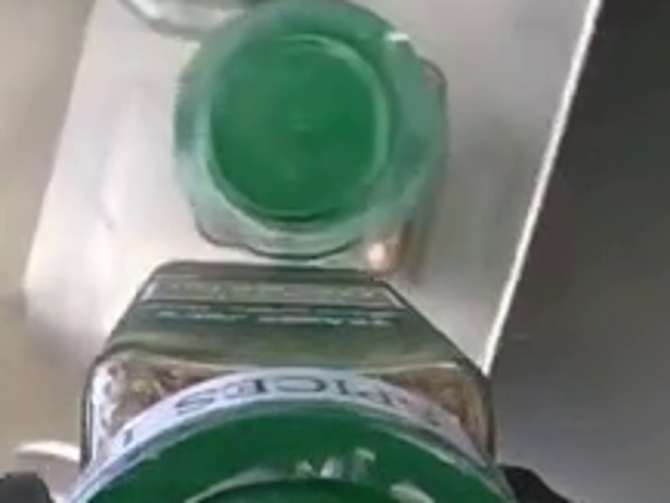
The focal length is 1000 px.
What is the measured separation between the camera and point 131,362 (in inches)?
4.02

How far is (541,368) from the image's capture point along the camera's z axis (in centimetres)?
27.5

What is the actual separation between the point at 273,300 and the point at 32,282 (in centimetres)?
17.4

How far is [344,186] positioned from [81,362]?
0.468 ft

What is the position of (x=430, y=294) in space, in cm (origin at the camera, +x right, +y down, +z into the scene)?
(2.4, 1.2, 27.2)

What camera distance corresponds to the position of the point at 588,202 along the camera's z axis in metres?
0.277

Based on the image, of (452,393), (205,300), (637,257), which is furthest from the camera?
(637,257)

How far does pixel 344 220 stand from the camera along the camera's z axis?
0.554ft

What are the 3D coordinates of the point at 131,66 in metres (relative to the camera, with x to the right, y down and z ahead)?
(-0.059, -0.053, 0.286)

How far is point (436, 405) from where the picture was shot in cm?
9.7

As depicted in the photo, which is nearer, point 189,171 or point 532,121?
point 189,171

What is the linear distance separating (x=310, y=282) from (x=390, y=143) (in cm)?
3.8

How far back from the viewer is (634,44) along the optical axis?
278mm

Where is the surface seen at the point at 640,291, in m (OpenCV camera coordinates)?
(0.077, 0.011, 0.274)

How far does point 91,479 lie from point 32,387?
0.632 ft

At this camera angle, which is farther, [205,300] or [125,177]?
[125,177]

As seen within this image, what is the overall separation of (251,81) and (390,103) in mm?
24

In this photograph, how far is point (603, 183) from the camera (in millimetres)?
277

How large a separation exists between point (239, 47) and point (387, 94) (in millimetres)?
26

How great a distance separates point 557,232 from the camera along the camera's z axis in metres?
0.277

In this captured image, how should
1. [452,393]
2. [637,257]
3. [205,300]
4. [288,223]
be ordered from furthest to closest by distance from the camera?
[637,257]
[288,223]
[205,300]
[452,393]

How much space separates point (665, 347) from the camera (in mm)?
273

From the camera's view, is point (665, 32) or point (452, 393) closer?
point (452, 393)
